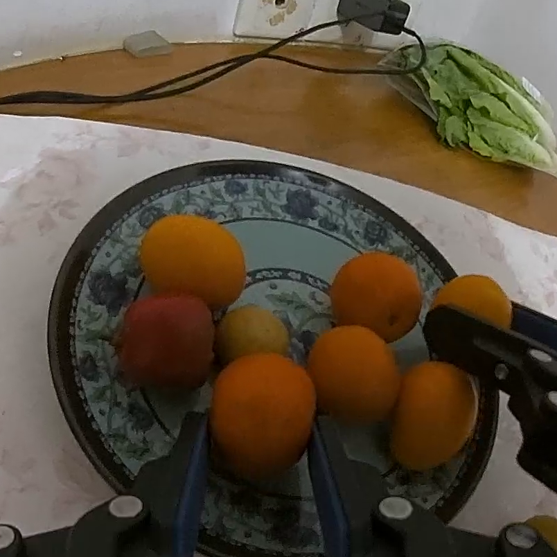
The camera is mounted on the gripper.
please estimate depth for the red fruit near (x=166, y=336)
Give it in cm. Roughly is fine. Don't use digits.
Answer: Twelve centimetres
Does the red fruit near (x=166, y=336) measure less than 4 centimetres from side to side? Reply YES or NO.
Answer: YES
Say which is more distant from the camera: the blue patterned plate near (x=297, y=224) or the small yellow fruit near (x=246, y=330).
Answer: The blue patterned plate
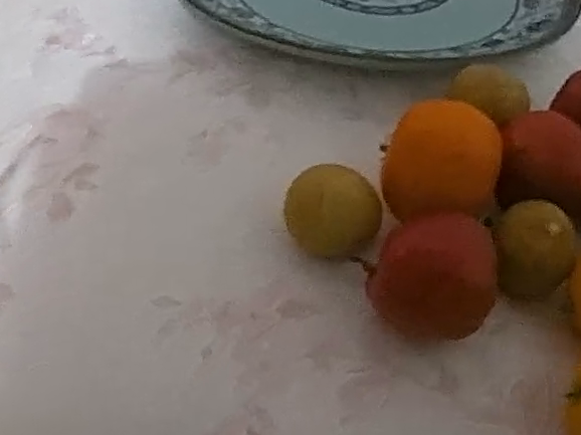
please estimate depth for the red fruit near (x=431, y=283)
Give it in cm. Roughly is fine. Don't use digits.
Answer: Thirteen centimetres
